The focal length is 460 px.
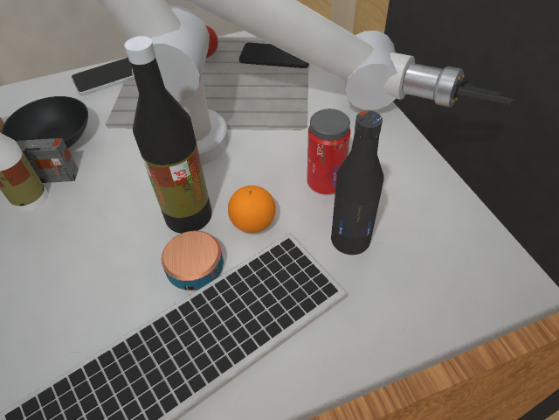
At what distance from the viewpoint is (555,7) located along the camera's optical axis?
0.75 m

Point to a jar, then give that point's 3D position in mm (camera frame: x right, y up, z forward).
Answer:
[327, 149], at (70, 89, 670)

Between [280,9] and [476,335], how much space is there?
1.764 feet

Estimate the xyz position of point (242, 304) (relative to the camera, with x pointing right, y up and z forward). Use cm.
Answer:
(-5.0, -12.6, 61.3)

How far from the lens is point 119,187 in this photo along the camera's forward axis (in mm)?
778

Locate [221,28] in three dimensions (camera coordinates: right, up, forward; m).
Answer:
(-0.180, 0.560, 1.411)

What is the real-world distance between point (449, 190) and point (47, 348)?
2.102 feet

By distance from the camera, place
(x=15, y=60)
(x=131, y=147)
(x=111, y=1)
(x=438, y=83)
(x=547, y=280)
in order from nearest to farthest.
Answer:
(x=111, y=1) → (x=547, y=280) → (x=438, y=83) → (x=131, y=147) → (x=15, y=60)

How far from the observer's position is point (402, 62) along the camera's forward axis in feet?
2.59

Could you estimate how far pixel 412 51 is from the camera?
116.3 cm

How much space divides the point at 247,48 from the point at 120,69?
0.28 metres

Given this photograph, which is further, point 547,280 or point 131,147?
point 131,147

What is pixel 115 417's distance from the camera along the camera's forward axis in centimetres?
52.6

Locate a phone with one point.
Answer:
[102,76]

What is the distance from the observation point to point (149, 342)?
1.910 feet

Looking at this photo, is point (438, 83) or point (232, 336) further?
point (438, 83)

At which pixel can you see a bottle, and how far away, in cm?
(358, 188), 56.8 cm

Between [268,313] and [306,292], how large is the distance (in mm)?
60

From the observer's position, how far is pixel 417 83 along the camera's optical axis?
78.6cm

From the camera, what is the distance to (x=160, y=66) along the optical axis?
2.153 feet
